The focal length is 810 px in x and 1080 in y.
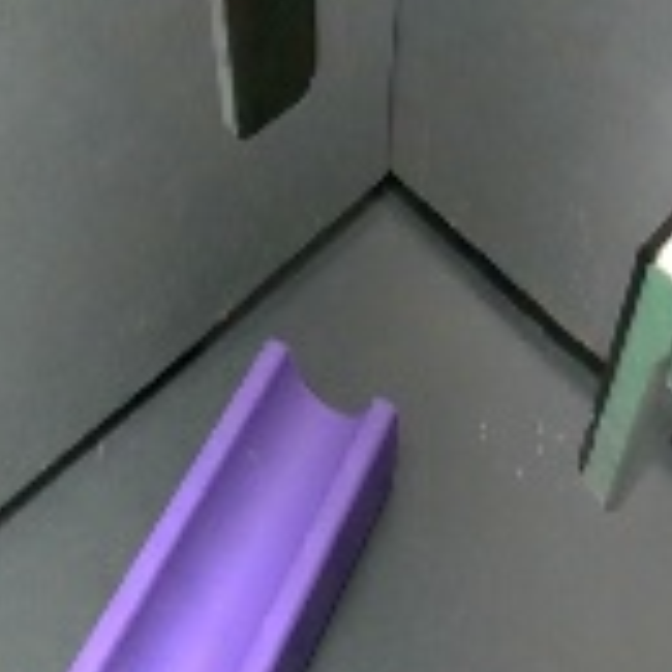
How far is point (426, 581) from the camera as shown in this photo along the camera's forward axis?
0.308 metres

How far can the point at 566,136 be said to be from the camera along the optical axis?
14.29 inches

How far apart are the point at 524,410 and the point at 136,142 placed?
18.6 cm

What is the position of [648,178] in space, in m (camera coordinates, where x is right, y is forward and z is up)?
(0.133, 0.342, 0.050)

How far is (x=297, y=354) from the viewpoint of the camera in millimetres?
366

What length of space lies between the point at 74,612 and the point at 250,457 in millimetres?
80

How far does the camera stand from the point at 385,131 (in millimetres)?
412

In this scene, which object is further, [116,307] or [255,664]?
[116,307]

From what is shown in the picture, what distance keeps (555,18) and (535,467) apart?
153mm

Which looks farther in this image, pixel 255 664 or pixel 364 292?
pixel 364 292

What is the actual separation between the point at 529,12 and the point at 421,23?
5.7cm

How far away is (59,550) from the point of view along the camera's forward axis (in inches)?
12.59

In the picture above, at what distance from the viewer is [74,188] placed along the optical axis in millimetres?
337

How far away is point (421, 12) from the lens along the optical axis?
407 millimetres

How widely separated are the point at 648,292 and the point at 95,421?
0.266 metres

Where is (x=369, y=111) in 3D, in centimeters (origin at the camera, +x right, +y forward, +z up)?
(1.7, 40.8, 8.3)

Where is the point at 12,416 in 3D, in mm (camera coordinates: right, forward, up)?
(-127, 324, -24)

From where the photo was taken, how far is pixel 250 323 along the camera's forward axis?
376mm

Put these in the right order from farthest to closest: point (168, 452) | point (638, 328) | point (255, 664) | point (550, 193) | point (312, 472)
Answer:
point (550, 193)
point (168, 452)
point (312, 472)
point (255, 664)
point (638, 328)

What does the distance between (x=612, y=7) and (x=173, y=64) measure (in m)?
0.191

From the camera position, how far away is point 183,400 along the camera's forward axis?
0.355m

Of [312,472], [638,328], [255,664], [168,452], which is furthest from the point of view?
[168,452]
